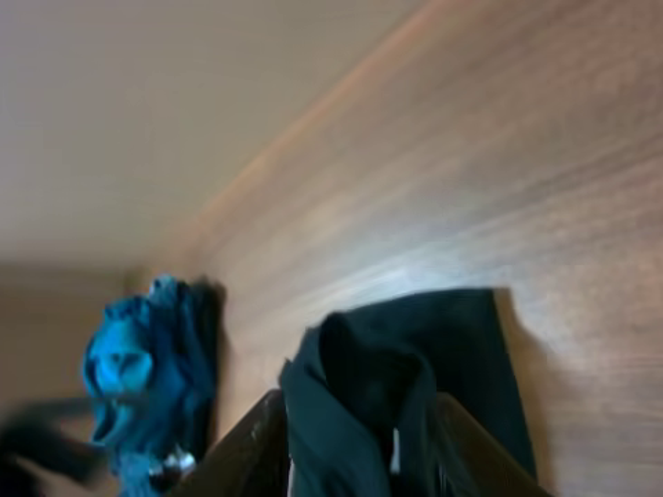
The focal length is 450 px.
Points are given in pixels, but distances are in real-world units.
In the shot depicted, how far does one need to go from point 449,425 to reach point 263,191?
58.1 cm

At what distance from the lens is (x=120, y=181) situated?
688 mm

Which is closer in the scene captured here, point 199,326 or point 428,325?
point 428,325

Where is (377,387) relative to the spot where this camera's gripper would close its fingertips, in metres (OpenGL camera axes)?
(0.030, -0.075, -0.258)

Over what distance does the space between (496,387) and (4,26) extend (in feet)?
1.662

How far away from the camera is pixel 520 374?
305 mm

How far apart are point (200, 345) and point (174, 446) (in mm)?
141

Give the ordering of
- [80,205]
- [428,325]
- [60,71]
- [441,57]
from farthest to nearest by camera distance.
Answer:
[80,205] → [60,71] → [441,57] → [428,325]

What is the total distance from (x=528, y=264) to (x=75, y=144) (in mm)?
561

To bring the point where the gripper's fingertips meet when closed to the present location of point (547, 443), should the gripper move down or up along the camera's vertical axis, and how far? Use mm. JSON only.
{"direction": "down", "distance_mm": 95}

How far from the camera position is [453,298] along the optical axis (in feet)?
1.154

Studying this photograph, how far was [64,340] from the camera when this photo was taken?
3.504 feet

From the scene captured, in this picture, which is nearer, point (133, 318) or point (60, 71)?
point (60, 71)

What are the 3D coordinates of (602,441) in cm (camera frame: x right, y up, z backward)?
(16.5, -11.7, -25.8)

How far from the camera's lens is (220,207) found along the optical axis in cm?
73.4

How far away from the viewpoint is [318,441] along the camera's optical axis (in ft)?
1.158

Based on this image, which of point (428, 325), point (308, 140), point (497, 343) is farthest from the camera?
point (308, 140)

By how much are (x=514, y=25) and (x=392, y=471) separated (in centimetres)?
36.0

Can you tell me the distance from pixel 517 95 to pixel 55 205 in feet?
2.310

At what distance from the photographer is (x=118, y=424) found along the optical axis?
0.623 m

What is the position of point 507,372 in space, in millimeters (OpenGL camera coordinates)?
(126, -88, -311)

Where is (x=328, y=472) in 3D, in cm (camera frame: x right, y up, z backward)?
(-0.2, -17.3, -34.5)

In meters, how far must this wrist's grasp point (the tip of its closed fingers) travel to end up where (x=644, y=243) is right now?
0.245

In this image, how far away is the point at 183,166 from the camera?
669 millimetres

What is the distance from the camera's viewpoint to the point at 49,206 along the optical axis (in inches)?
29.13

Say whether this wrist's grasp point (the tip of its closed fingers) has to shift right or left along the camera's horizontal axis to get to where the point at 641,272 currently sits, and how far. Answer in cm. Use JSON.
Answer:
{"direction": "right", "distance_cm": 17.9}

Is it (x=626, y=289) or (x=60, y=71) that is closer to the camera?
(x=626, y=289)
